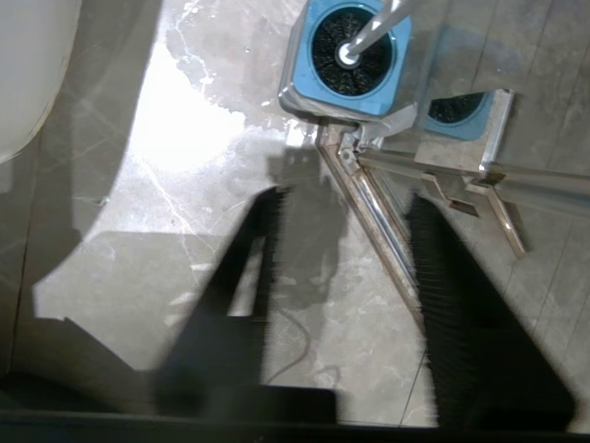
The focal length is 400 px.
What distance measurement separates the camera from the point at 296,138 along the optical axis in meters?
0.550

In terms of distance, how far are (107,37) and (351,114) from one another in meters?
0.325

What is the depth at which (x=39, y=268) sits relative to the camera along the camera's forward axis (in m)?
0.537

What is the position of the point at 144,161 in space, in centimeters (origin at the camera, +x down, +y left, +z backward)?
(-7.9, 19.7, -52.6)

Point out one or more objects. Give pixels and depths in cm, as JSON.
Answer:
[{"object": "brush", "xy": [350, 55], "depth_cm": 36.0}]

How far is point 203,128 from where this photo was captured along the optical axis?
528mm

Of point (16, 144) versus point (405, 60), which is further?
point (16, 144)

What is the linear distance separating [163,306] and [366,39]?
17.34 inches

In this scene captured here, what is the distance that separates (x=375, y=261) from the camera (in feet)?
2.002

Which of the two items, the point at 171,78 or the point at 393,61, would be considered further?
the point at 171,78

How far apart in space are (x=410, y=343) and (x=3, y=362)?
1.922ft

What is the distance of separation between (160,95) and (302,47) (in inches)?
9.44

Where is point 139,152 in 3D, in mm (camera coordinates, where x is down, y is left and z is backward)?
(-91, 202, -523)

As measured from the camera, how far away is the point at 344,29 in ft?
1.186

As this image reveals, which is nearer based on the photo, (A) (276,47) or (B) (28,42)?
(B) (28,42)

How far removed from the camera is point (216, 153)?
0.537 meters

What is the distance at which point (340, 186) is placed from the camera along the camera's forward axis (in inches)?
22.57

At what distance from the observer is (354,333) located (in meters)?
0.617
